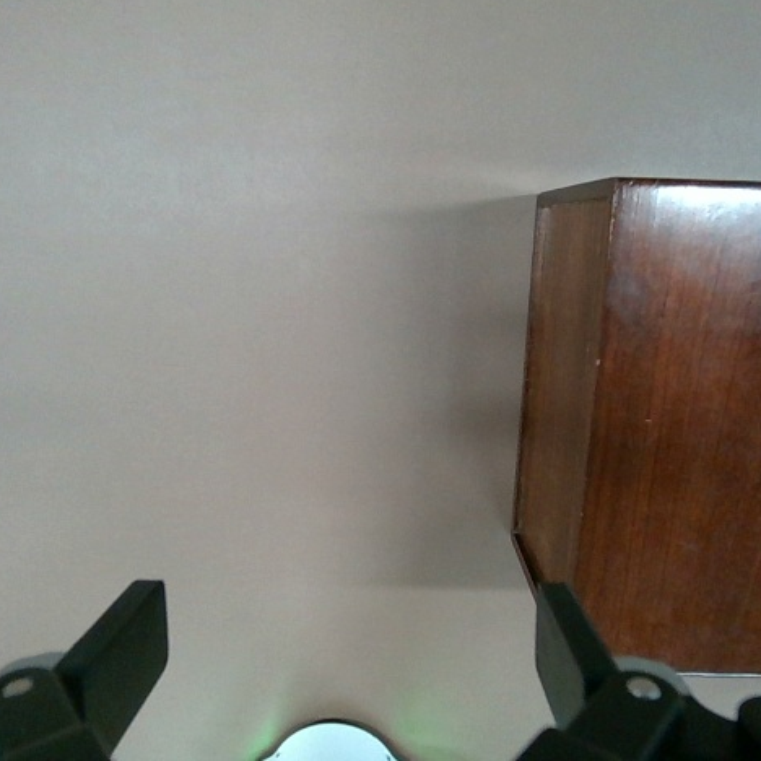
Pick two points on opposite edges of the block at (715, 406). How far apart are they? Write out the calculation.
Actual span ≈ 34.0 cm
Endpoints: (706, 670), (723, 182)
Span in the image = √((723 - 706)² + (670 - 182)²) = 488 px
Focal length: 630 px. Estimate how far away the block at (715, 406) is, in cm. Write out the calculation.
Distance from the camera = focal length · actual span / span in the image = 630 · 34.0 / 488 = 43.9 cm
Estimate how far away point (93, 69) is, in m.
0.560
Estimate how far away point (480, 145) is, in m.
0.572
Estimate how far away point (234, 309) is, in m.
0.608
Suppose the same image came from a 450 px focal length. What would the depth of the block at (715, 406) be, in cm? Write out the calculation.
Distance from the camera = focal length · actual span / span in the image = 450 · 34.0 / 488 = 31.4 cm
